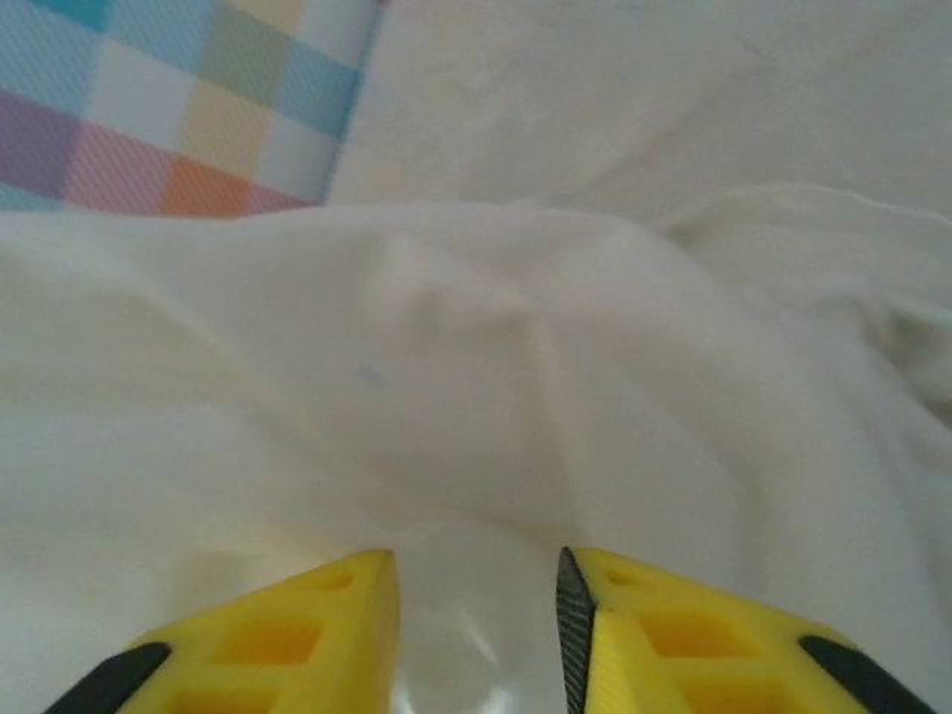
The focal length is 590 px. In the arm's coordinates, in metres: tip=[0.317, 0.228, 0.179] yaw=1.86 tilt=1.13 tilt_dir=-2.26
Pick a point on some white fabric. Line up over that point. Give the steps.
White fabric: pixel (759, 454)
Where the gripper would land: (840, 584)
Offset right in the picture ≈ -0.016 m
Offset up in the picture ≈ 0.043 m
Picture right, in the arm's axes = (cos(yaw), sin(yaw)) = (cos(1.86), sin(1.86)) = (-0.285, 0.958)
Picture up, in the arm's axes = (-sin(yaw), cos(yaw)) = (-0.958, -0.285)
Move = offset right · picture right + offset up · picture up = -0.016 · (-0.285, 0.958) + 0.043 · (-0.958, -0.285) = (-0.037, -0.028) m
New position = tip + move = (0.317, 0.228) + (-0.037, -0.028) = (0.280, 0.200) m
Length of the move = √((-0.037)² + (-0.028)²) = 0.046 m
Lined up to begin with (within 0.02 m)? 0.046 ≥ 0.02, so no
